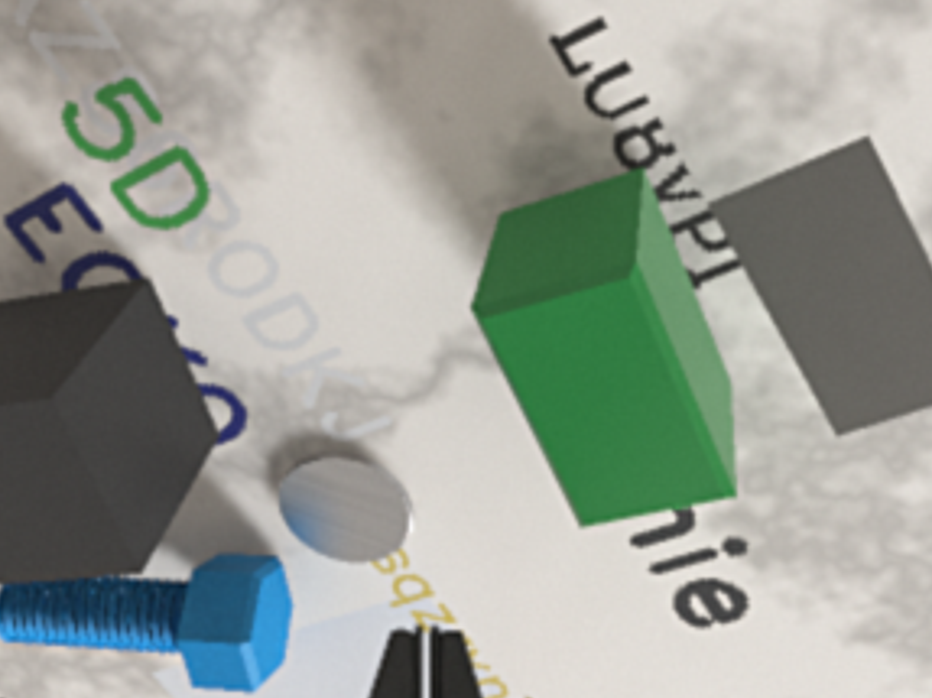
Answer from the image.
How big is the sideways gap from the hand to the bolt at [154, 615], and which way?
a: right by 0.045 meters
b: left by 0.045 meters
b

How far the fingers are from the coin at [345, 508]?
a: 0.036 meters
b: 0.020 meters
a

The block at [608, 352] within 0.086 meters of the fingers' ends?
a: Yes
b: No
a

